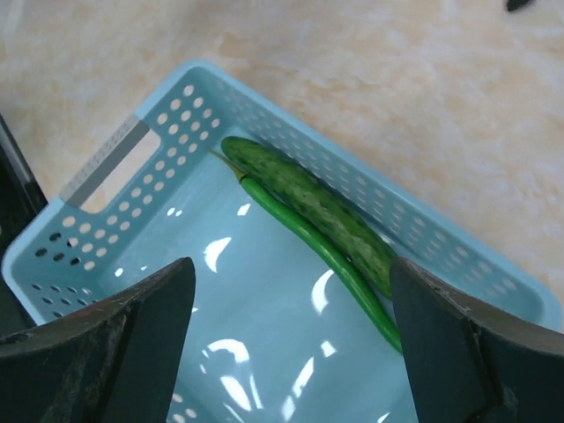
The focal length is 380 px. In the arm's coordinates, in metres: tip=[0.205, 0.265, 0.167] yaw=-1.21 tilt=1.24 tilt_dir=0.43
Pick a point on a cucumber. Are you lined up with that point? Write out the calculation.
Cucumber: at (275, 171)
Spot straight below the gripper: (330, 311)
Error right in the image ≈ -0.038 m
Error up in the image ≈ 0.104 m
Image right, in the arm's axes = (cos(yaw), sin(yaw)) = (cos(-1.21), sin(-1.21)) = (0.353, -0.936)
Image up, in the arm's axes = (-sin(yaw), cos(yaw)) = (0.936, 0.353)
Move = error right × image right + error up × image up = -0.038 × (0.353, -0.936) + 0.104 × (0.936, 0.353) = (0.084, 0.072) m
New position = tip + move = (0.205, 0.265) + (0.084, 0.072) = (0.289, 0.337) m
Distance to move = √(0.084² + 0.072²) = 0.111 m
Lined up (within 0.02 m)? 0.111 ≥ 0.02, so no
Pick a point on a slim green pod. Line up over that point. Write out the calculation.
Slim green pod: at (298, 225)
Spot straight below the gripper: (330, 311)
Error right in the image ≈ -0.022 m
Error up in the image ≈ 0.064 m
Image right, in the arm's axes = (cos(yaw), sin(yaw)) = (cos(-1.21), sin(-1.21)) = (0.353, -0.936)
Image up, in the arm's axes = (-sin(yaw), cos(yaw)) = (0.936, 0.353)
Move = error right × image right + error up × image up = -0.022 × (0.353, -0.936) + 0.064 × (0.936, 0.353) = (0.052, 0.043) m
New position = tip + move = (0.205, 0.265) + (0.052, 0.043) = (0.257, 0.308) m
Distance to move = √(0.052² + 0.043²) = 0.067 m
Lined up before the move (within 0.02 m)? 0.067 ≥ 0.02, so no
